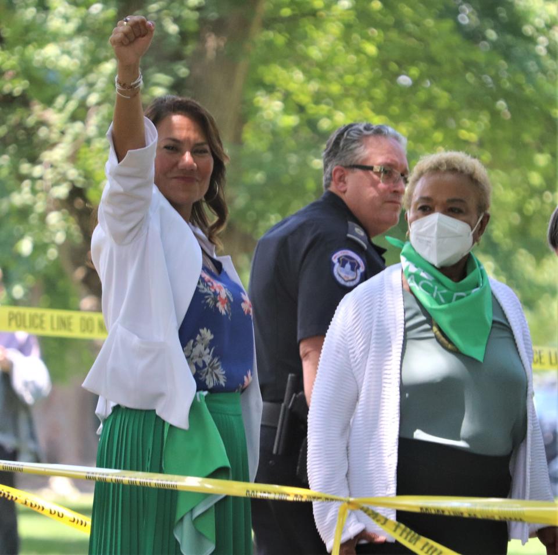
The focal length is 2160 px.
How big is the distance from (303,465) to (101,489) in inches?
61.6

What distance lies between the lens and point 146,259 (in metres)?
6.20

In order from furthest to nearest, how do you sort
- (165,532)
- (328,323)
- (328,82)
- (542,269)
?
(542,269) → (328,82) → (328,323) → (165,532)

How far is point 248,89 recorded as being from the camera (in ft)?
81.1

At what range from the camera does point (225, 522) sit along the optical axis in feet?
20.6

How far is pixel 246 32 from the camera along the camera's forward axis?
22.9 metres

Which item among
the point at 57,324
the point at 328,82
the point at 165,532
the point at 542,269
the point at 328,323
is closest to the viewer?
the point at 165,532

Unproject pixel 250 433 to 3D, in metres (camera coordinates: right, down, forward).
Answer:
(-0.09, 0.49, 6.77)

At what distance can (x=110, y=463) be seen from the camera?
6324 mm

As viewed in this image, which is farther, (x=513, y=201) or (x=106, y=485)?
(x=513, y=201)

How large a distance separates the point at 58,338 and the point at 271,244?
24.6 metres

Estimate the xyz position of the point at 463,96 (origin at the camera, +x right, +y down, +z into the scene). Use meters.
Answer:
(2.06, -2.02, 24.12)

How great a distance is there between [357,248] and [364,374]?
167 cm

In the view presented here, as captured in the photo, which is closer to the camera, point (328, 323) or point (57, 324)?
point (328, 323)

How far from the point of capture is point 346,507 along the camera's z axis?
632cm

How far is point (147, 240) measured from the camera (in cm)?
623

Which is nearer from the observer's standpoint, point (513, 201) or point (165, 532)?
point (165, 532)

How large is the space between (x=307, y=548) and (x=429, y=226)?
1401 millimetres

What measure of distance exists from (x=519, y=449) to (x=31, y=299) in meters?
24.1

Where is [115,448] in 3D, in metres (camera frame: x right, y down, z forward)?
(-0.47, 0.50, 6.29)

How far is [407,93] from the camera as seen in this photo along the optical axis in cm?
2512

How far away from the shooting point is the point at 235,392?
6488mm

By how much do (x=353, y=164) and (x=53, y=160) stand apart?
15.3 metres
